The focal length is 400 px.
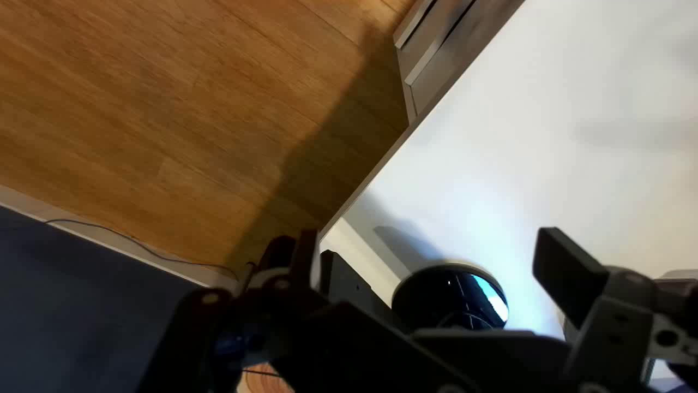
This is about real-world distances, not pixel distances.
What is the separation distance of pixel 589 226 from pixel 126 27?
1276mm

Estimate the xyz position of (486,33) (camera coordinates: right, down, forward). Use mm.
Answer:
(162, -198, 480)

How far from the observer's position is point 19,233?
1352 millimetres

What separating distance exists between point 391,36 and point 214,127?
633mm

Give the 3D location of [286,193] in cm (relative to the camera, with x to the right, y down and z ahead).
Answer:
(-23.4, -1.7, 143.5)

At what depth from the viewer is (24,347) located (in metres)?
1.077

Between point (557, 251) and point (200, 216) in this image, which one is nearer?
point (557, 251)

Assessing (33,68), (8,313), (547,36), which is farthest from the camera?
(33,68)

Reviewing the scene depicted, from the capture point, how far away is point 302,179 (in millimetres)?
1397

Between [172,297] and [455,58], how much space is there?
1.332 m

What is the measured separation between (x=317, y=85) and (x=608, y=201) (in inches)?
34.45

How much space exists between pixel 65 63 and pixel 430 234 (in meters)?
1.270

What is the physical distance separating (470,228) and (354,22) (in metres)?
0.763

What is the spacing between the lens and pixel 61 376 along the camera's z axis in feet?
3.527

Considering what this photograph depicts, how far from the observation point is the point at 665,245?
0.589 meters

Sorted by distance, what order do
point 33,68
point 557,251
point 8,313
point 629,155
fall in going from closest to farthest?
point 557,251 < point 629,155 < point 8,313 < point 33,68

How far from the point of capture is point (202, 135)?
52.42 inches

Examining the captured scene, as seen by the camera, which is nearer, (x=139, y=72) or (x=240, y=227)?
(x=139, y=72)

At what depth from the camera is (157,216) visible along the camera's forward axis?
1529 mm

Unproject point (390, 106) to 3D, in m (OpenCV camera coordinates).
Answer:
(0.118, -0.286, 1.239)

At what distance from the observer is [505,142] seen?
532 mm

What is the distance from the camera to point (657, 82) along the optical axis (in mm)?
480
